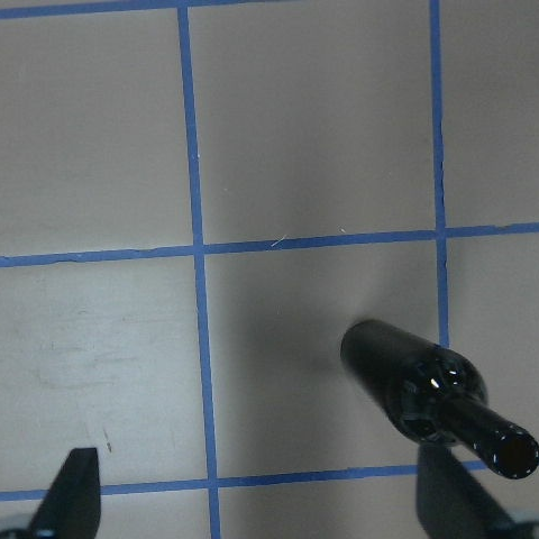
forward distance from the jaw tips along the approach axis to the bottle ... 0.186m
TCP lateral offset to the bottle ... 0.133m right
